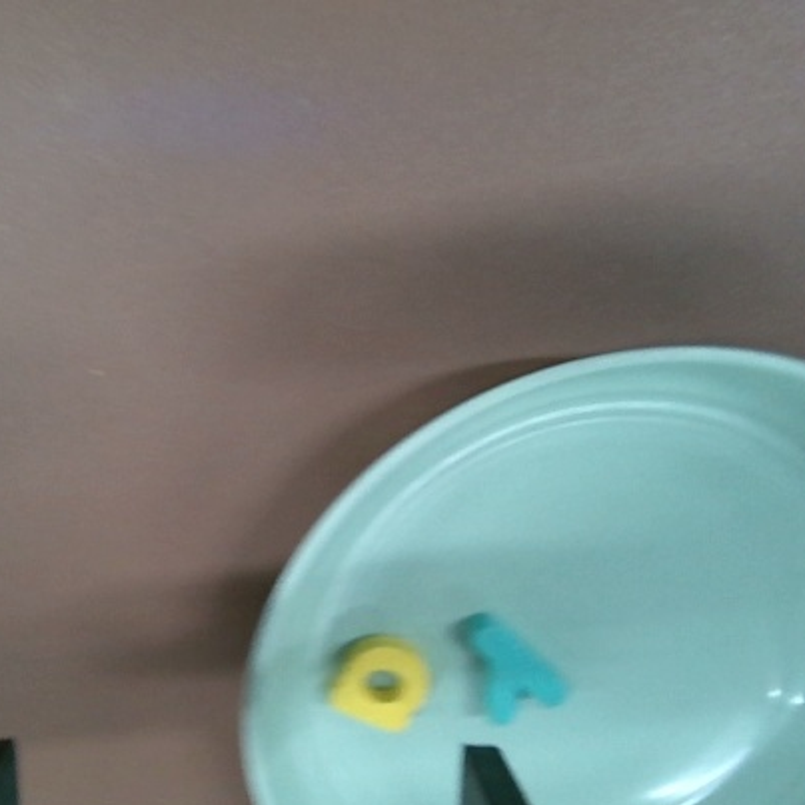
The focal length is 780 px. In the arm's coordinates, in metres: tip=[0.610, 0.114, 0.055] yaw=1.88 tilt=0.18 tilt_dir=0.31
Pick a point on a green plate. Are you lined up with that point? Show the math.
Green plate: pixel (692, 558)
Where the gripper would land: (252, 679)
Gap right in the image ≈ 0.120 m
Gap up in the image ≈ 0.023 m
Image right, in the arm's axes = (cos(yaw), sin(yaw)) = (cos(1.88), sin(1.88)) = (-0.304, 0.953)
Image up, in the arm's axes = (-sin(yaw), cos(yaw)) = (-0.953, -0.304)
Move = gap right × image right + gap up × image up = 0.120 × (-0.304, 0.953) + 0.023 × (-0.953, -0.304) = (-0.058, 0.107) m
Target = tip + move = (0.610, 0.114) + (-0.058, 0.107) = (0.552, 0.221) m
Distance to move = √((-0.058)² + 0.107²) = 0.122 m
Lined up (within 0.02 m)? 0.122 ≥ 0.02, so no
